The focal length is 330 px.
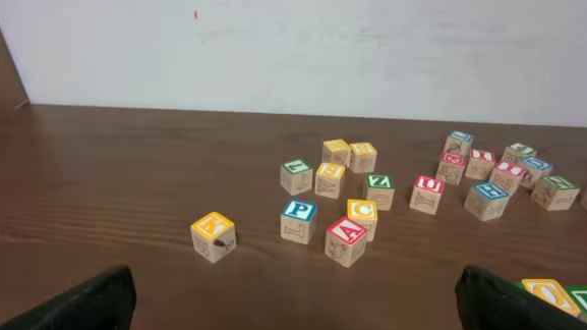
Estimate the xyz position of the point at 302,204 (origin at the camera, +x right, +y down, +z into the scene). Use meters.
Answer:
(0.010, 0.041, 0.342)

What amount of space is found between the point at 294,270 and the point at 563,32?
1.889 feet

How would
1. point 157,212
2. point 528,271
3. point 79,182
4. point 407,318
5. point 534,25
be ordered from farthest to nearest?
point 534,25
point 79,182
point 157,212
point 528,271
point 407,318

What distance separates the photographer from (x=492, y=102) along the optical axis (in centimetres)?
59.0

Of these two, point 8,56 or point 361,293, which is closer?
point 361,293

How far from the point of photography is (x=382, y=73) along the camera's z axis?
579mm

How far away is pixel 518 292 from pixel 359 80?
1.795 feet

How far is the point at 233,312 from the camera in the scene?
0.268 metres

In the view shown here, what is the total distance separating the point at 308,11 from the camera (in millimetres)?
537

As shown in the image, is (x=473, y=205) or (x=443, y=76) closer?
(x=473, y=205)

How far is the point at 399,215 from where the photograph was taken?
1.241 feet

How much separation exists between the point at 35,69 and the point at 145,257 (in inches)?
20.93

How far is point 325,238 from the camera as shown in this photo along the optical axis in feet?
1.125

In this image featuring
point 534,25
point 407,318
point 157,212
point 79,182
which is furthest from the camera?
point 534,25

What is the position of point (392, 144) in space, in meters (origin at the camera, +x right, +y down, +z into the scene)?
(0.158, -0.033, 0.528)

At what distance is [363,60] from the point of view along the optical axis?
57.0 cm

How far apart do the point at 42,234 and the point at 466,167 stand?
51.4 centimetres

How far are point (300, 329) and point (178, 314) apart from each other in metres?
0.099

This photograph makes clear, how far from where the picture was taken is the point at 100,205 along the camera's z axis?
384mm

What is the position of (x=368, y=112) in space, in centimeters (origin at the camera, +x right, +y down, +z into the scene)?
(14.0, -9.7, 61.6)

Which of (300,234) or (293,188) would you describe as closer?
(300,234)

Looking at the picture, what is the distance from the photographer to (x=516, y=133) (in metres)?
0.568

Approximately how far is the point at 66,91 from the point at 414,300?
2.290ft
